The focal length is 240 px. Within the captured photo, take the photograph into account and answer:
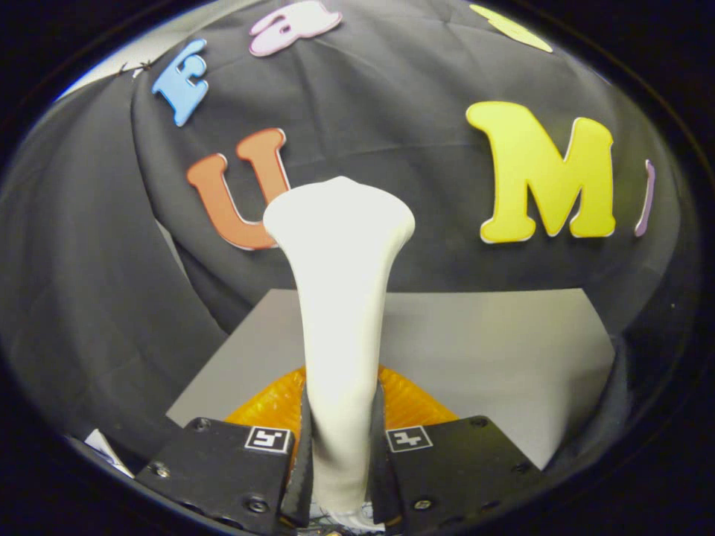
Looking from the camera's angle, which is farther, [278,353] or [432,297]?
[432,297]

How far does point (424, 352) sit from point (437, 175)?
33.7 cm

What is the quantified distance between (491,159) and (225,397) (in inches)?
21.64

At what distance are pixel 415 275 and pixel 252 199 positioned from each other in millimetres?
399

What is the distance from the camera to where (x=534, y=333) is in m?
0.203

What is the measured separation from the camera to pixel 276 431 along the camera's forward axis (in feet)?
0.205

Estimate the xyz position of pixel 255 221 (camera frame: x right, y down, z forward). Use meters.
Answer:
(-0.231, -0.123, 0.502)

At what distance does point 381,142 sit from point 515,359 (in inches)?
16.46

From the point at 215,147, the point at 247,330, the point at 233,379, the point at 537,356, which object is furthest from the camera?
the point at 215,147

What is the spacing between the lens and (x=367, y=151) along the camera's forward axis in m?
0.382

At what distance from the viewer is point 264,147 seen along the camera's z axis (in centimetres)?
39.8

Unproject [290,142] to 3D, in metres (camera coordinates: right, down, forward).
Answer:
(-0.126, -0.280, 0.390)

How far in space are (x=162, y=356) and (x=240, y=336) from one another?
46.0 centimetres

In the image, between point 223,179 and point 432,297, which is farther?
point 223,179

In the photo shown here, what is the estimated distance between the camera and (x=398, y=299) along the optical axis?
29.7 centimetres

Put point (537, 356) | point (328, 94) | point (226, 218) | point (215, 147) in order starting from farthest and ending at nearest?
point (226, 218) → point (215, 147) → point (328, 94) → point (537, 356)

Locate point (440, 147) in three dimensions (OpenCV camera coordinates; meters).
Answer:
(0.148, -0.240, 0.350)

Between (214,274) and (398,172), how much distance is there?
567 mm

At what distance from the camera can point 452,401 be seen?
0.162 metres

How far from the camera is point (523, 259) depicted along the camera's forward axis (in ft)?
1.325

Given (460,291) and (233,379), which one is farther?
(460,291)

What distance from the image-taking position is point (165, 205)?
465 millimetres

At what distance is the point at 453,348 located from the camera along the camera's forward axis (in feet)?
0.710
